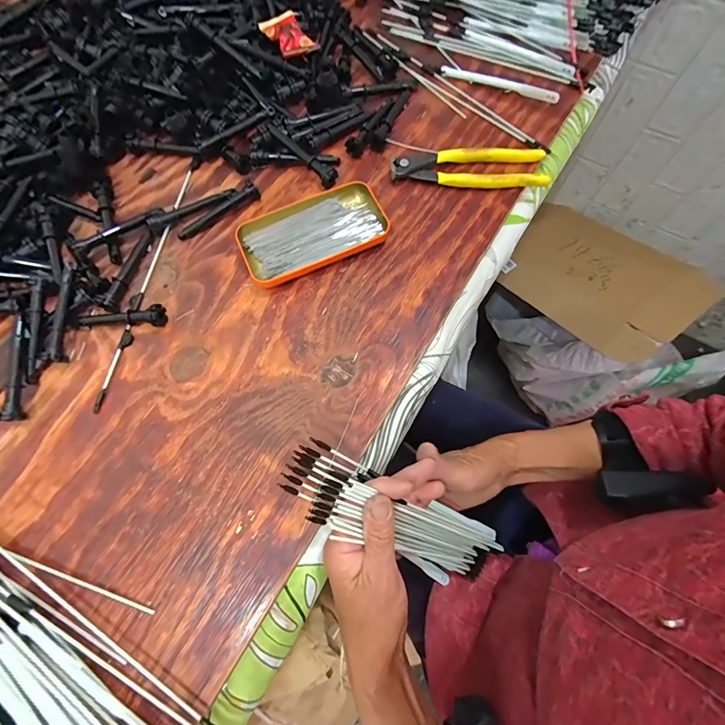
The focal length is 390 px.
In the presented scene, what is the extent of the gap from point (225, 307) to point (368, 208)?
0.587ft

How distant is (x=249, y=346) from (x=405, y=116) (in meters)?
0.332

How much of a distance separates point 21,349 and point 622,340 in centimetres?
95.8

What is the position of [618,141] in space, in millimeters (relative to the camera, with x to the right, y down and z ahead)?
(573, -494, 877)

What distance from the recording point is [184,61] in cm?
45.4

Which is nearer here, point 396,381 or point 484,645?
point 396,381

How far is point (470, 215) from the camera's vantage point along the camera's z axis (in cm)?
41.6

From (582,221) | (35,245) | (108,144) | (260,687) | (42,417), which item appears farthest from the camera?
(582,221)

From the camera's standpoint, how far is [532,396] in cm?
106.2

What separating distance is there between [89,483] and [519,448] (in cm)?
39.2

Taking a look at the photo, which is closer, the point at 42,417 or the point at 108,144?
the point at 42,417

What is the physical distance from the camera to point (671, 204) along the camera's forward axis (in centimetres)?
93.6

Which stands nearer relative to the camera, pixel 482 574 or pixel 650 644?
pixel 650 644

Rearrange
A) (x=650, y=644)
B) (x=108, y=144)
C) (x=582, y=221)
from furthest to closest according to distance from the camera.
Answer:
1. (x=582, y=221)
2. (x=108, y=144)
3. (x=650, y=644)

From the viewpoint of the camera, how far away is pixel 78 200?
436 millimetres

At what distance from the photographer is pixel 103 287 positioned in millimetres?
379

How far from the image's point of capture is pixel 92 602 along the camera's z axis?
0.298m

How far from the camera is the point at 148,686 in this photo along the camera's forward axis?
27.4 centimetres

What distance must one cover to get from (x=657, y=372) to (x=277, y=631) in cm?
98.3

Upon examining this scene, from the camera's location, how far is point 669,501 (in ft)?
1.129

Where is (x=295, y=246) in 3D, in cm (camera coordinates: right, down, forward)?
(-6.7, -11.7, 39.5)

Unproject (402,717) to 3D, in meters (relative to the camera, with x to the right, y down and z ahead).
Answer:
(0.028, 0.252, 0.279)

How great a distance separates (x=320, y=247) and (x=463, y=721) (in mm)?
409
